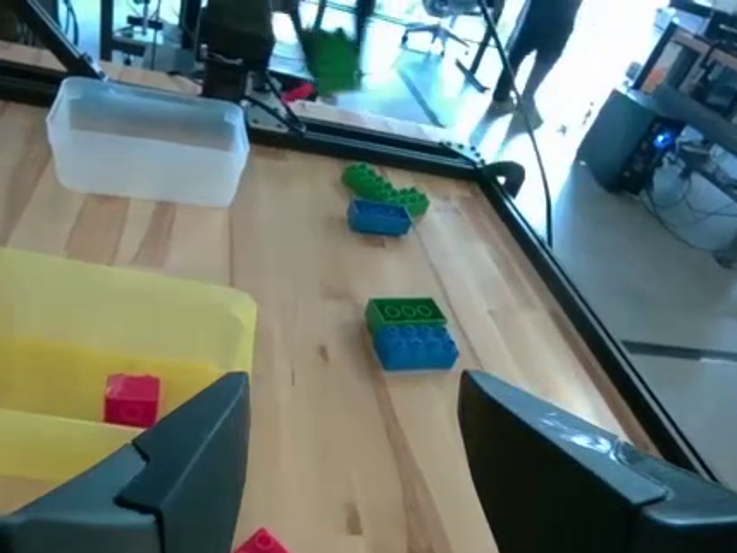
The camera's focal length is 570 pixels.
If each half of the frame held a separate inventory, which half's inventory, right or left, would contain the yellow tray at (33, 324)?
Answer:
left
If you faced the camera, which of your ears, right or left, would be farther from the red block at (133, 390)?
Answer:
left
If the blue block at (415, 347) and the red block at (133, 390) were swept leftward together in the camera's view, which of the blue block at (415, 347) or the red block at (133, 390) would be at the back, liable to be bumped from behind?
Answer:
the blue block
